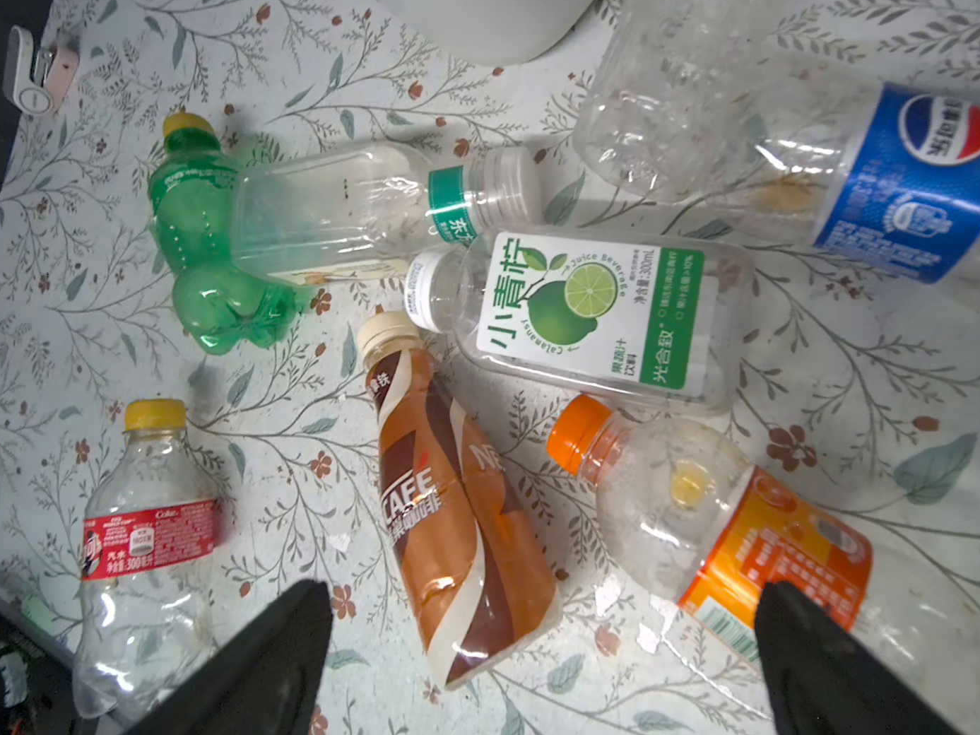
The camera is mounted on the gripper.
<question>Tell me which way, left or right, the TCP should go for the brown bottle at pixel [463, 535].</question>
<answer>That's left.</answer>
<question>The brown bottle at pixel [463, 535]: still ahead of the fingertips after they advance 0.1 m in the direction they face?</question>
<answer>No.</answer>
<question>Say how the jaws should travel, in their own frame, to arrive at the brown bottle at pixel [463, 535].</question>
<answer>Move 0.031 m left, 0.064 m down and 0.074 m forward.</answer>
